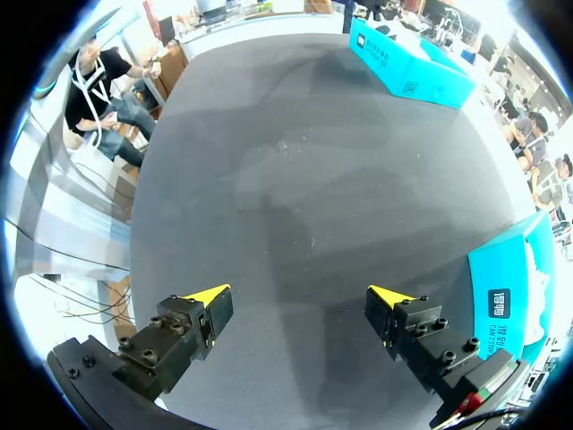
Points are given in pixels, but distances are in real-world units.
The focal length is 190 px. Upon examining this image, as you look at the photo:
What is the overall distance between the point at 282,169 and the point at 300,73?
0.325m

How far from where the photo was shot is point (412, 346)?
5.1 centimetres

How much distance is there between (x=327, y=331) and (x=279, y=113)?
39.9 centimetres

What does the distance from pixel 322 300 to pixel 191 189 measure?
28.4 cm

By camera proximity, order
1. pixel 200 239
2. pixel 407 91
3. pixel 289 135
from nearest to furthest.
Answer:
pixel 200 239, pixel 289 135, pixel 407 91

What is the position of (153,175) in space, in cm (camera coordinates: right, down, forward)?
(-31.4, -9.8, 30.8)

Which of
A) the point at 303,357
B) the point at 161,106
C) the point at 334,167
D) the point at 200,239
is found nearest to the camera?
the point at 303,357

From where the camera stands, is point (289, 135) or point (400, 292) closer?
point (400, 292)

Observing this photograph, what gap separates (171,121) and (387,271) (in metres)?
0.582

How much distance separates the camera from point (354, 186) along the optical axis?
0.943 feet

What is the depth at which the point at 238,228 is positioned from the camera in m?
0.271

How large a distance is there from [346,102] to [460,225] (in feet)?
1.156

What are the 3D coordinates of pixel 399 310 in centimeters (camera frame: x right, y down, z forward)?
(4.4, 3.9, 6.7)

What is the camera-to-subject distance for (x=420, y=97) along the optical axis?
1.166 feet

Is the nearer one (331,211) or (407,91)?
(331,211)

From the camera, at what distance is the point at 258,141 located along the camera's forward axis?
0.318 m

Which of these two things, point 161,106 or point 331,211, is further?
point 161,106

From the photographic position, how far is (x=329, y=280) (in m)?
0.247

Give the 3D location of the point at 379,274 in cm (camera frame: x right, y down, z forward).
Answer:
(11.5, 7.8, 24.7)

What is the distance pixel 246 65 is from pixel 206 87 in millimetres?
145

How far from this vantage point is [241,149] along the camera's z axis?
0.314 metres

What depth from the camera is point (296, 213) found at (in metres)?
0.276

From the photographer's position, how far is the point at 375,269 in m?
0.249
